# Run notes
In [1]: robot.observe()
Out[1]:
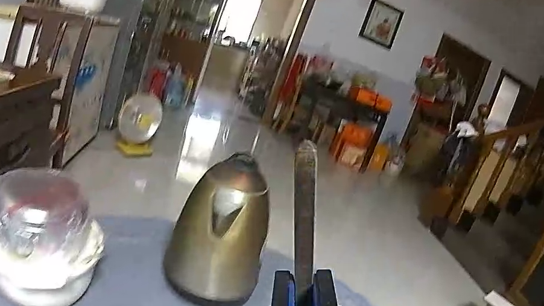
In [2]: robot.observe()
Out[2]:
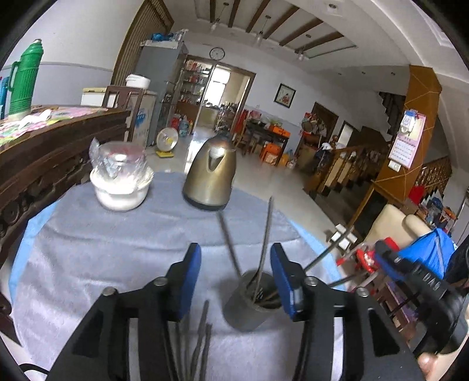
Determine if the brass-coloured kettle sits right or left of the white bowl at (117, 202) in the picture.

right

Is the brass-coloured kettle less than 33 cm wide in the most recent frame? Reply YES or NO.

YES

